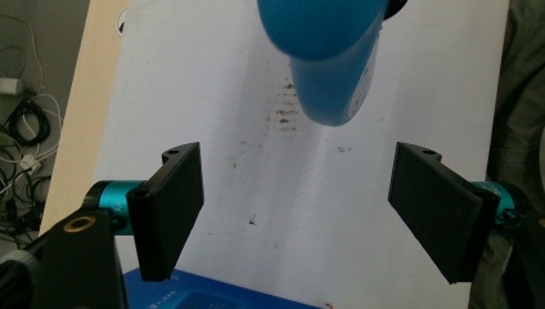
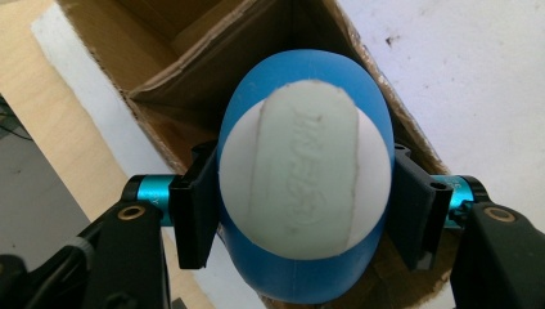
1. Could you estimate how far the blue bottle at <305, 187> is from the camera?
roughly 0.068 m
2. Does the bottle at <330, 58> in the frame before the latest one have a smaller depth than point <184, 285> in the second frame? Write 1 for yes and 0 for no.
1
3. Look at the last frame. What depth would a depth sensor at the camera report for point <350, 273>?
roughly 0.086 m
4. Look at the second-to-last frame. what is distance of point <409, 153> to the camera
roughly 0.097 m
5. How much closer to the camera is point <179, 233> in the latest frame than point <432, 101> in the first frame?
0.253 m
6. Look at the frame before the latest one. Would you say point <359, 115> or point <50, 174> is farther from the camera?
point <50, 174>
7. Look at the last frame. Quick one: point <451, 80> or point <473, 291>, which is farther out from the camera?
point <451, 80>
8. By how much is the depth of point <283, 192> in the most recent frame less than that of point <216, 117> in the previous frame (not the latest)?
0.306 m
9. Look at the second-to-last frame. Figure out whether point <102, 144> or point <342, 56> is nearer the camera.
point <342, 56>
